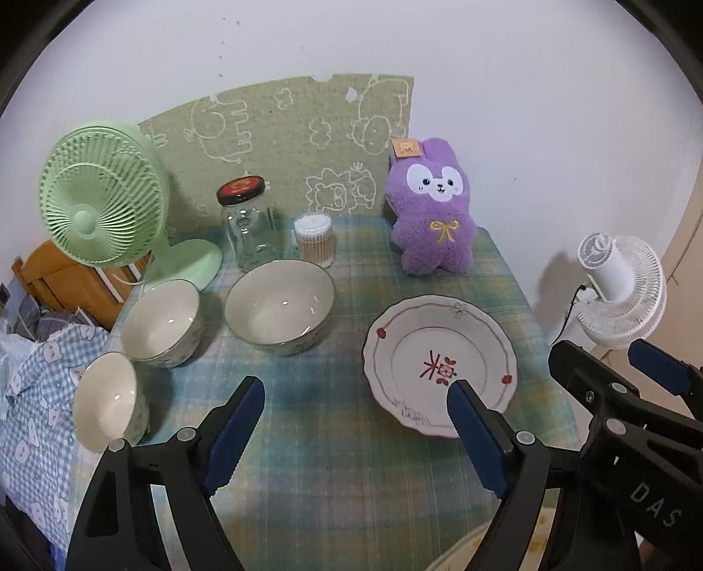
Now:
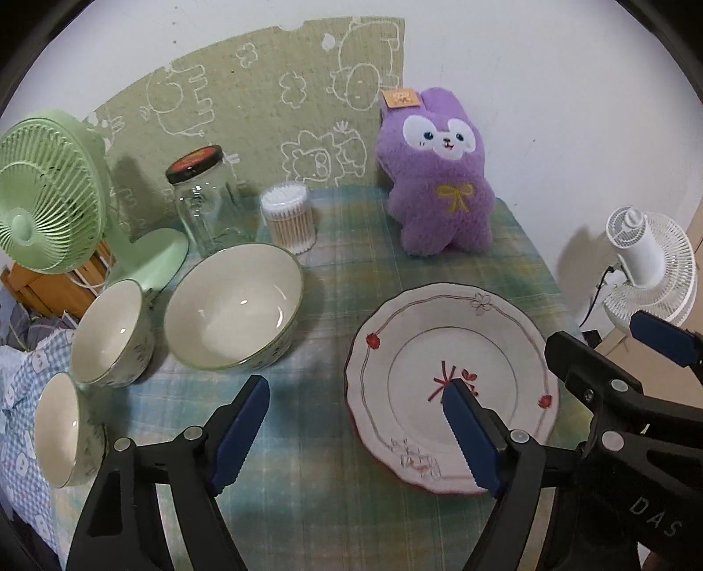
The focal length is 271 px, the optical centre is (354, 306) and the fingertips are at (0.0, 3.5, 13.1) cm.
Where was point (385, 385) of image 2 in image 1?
[389, 364]
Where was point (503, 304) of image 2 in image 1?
[477, 311]
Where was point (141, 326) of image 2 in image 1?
[198, 316]
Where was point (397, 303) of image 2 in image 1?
[398, 308]
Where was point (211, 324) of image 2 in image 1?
[258, 319]
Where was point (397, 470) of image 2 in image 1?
[399, 417]
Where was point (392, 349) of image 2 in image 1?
[394, 340]
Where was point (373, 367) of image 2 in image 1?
[381, 351]
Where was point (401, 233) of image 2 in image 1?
[402, 257]
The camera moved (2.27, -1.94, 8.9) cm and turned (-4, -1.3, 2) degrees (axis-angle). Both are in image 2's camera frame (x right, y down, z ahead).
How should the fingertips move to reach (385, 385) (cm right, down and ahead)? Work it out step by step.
Same point in image 1: (389, 364)
Lens distortion: small
Corrected for the turn = (389, 364) rotated by (4, 1.3, -2) degrees = (396, 343)
Disparity in y = 343 - 385 = -42 px
Pixels from centre = 343 - 306 = 37 px
Depth = (focal length * move down - pixels from centre * move ahead) / disparity = (271 * (-1.94) - 37 * 8.9) / (-42) = (-525.74 - 329.3) / (-42) = -855.04 / (-42) = 20.4 cm
Right of the camera: about 2.4 cm
Down from the camera: about 6.2 cm
Offset = (right, down, depth) - fingertips = (2.4, 6.2, 20.4) - (0.0, 3.5, 13.1) = (2.4, 2.7, 7.3) cm
Would closing now pinch that exact spot? no
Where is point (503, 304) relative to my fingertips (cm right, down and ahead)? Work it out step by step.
Same point in image 1: (477, 311)
Lens distortion: too large to triangulate
Depth by eye: about 21.9 cm
Right of the camera: about 13.6 cm
Down from the camera: about -0.2 cm
Offset = (right, down, depth) - fingertips = (13.6, -0.2, 21.9) - (0.0, 3.5, 13.1) = (13.6, -3.7, 8.8) cm
Would closing now pinch that exact spot? no
